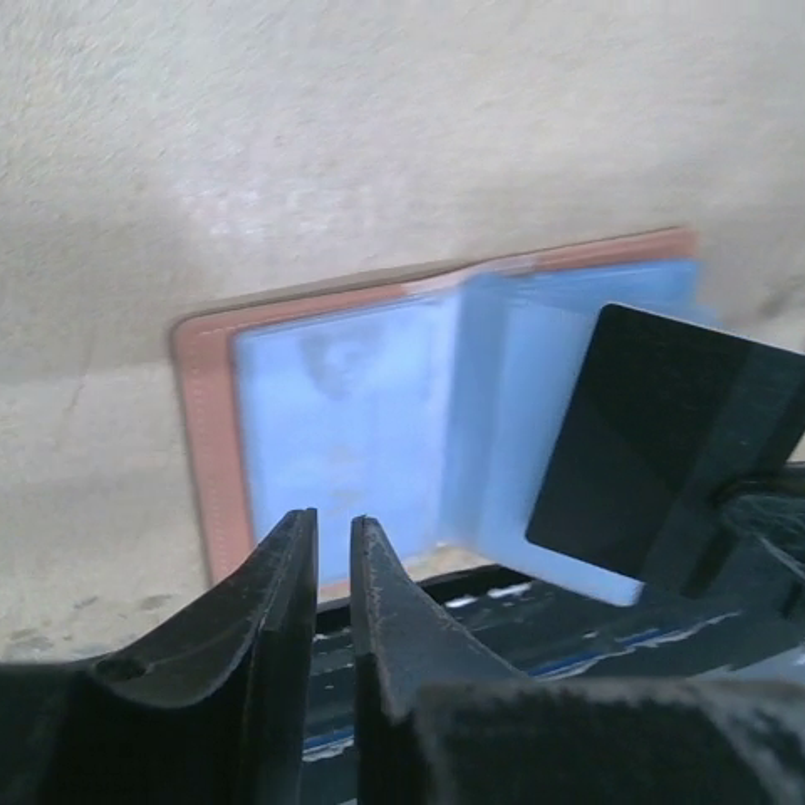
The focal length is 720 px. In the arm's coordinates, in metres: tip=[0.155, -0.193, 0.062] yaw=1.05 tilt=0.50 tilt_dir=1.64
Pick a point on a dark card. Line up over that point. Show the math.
Dark card: at (693, 403)
Where the gripper would land: (263, 413)
Offset right in the picture ≈ 0.096 m
Offset up in the picture ≈ 0.007 m
Picture right, in the arm's axes = (cos(yaw), sin(yaw)) = (cos(1.05), sin(1.05)) = (0.498, 0.867)
Picture up, in the arm's axes = (-sin(yaw), cos(yaw)) = (-0.867, 0.498)
Move = offset right × picture right + offset up × picture up = 0.096 × (0.498, 0.867) + 0.007 × (-0.867, 0.498) = (0.042, 0.087) m
Target = tip + move = (0.155, -0.193) + (0.042, 0.087) = (0.197, -0.106) m
Length of the move = √(0.042² + 0.087²) = 0.097 m
Lined up to begin with (within 0.02 m)? 0.097 ≥ 0.02, so no
